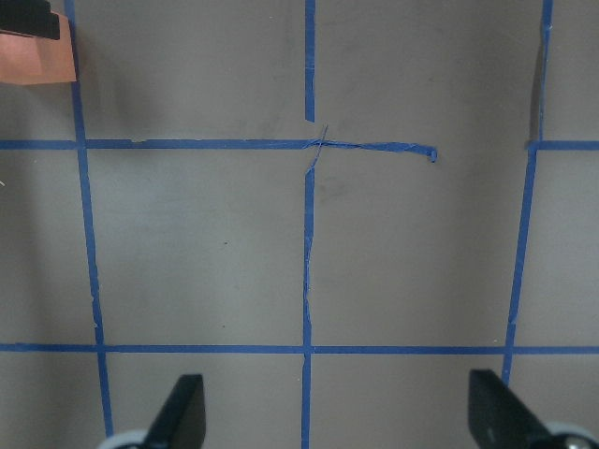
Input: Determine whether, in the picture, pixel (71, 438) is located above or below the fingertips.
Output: below
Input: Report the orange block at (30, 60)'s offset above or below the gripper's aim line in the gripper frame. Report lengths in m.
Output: up 0.182 m
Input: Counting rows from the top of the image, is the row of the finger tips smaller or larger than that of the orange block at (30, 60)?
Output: larger
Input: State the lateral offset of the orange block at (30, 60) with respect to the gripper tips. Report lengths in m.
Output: left 0.265 m
